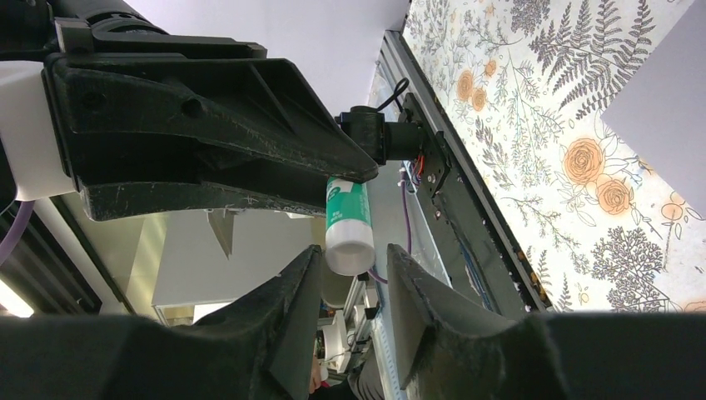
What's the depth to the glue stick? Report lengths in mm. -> 138 millimetres.
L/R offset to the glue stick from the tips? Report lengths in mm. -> 2 millimetres left.
